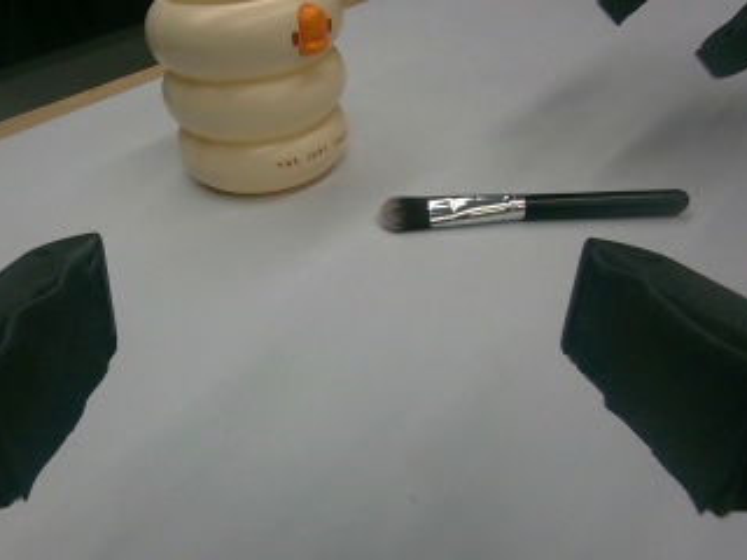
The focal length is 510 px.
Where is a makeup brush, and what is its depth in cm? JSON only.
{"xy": [412, 213], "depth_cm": 25.0}
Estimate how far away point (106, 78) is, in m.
1.726
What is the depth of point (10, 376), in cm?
6.6
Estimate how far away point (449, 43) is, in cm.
46.3
